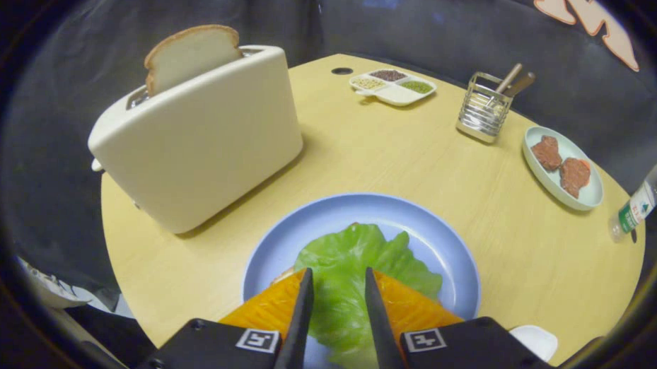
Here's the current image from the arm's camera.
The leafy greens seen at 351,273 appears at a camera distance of 6.0 inches.
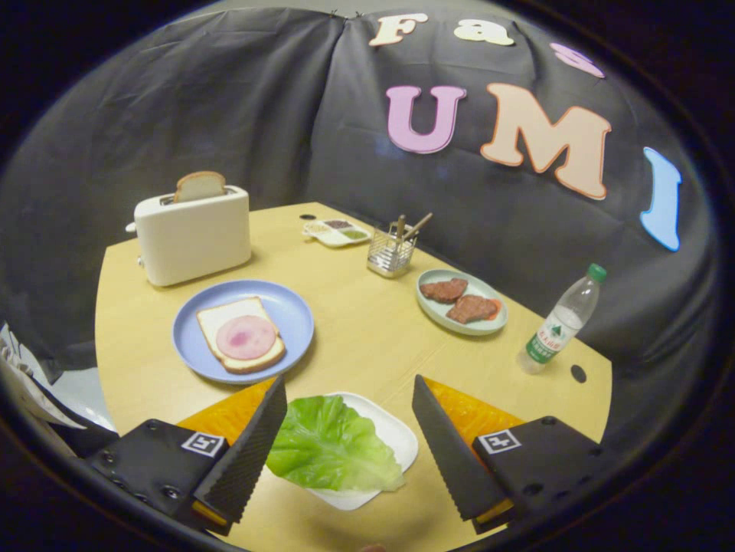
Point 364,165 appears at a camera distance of 32.6 inches.
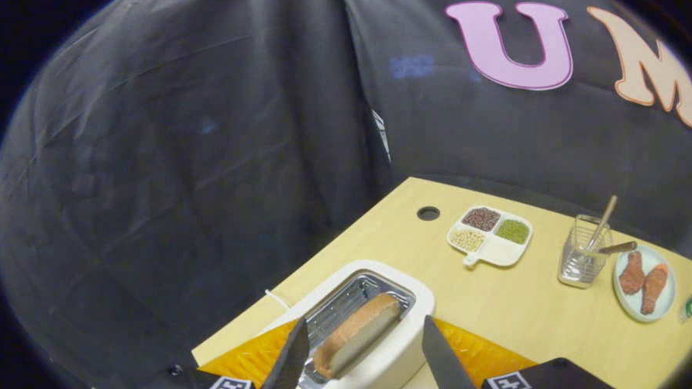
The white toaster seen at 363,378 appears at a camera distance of 5.6 inches.
